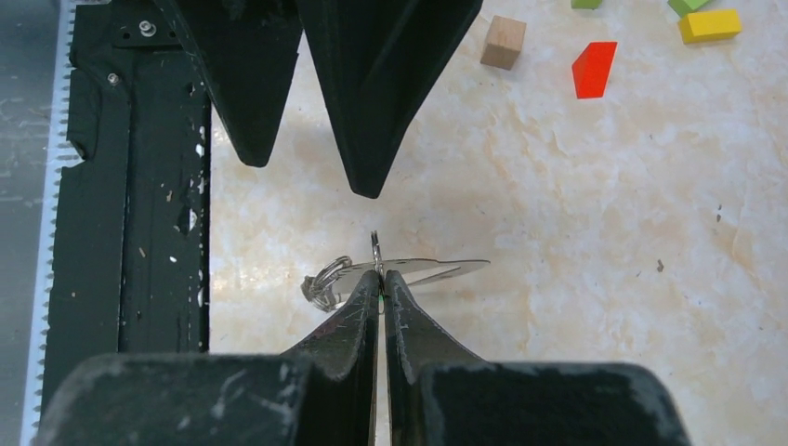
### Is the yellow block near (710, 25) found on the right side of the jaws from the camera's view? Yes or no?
yes

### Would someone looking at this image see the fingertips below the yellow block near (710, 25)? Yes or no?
Yes.

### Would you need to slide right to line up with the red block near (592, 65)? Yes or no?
yes

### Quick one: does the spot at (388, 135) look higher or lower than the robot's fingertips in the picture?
The spot at (388, 135) is higher in the picture.

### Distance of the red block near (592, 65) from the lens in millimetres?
As far as I can tell, the red block near (592, 65) is 355 mm from the camera.

